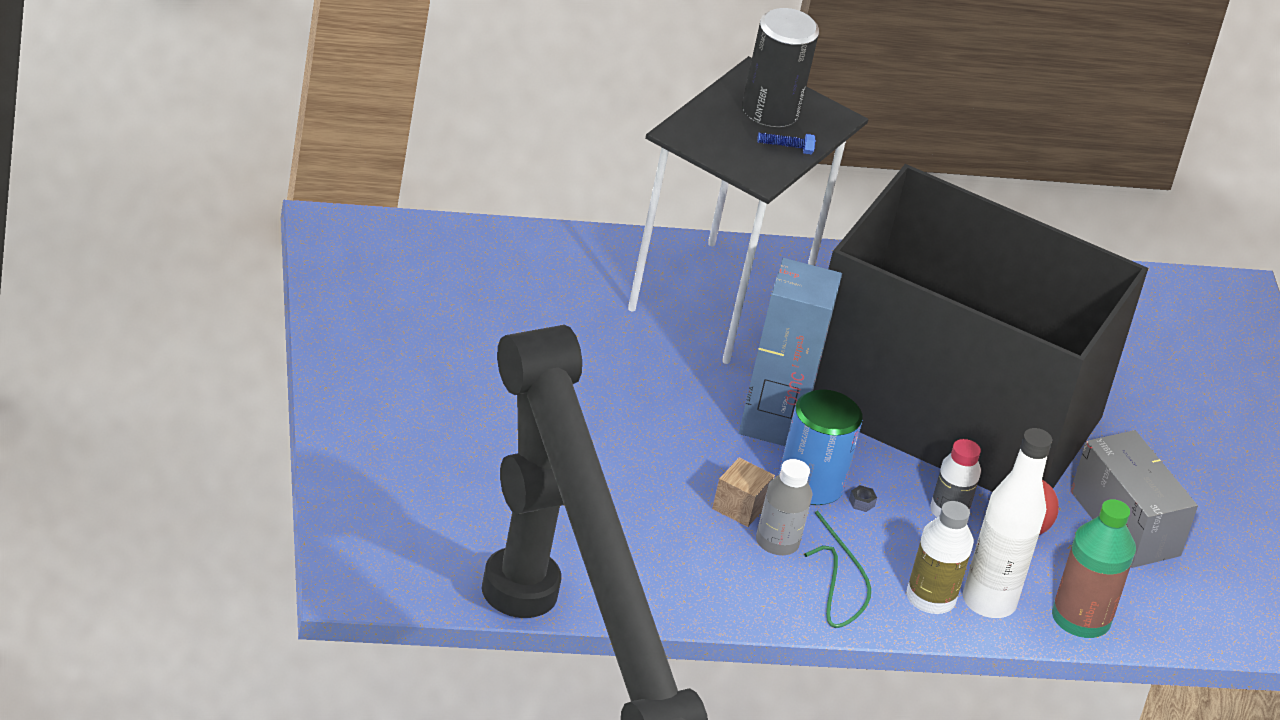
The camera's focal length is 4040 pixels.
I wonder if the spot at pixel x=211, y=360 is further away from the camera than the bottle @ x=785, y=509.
Yes
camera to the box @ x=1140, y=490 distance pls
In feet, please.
14.4 ft
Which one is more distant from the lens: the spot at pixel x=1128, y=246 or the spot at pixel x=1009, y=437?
The spot at pixel x=1128, y=246
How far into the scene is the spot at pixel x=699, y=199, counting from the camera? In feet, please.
20.6 ft
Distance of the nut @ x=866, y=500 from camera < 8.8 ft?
No
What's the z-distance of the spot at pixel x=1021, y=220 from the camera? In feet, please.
14.8 ft
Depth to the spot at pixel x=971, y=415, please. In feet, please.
14.5 ft
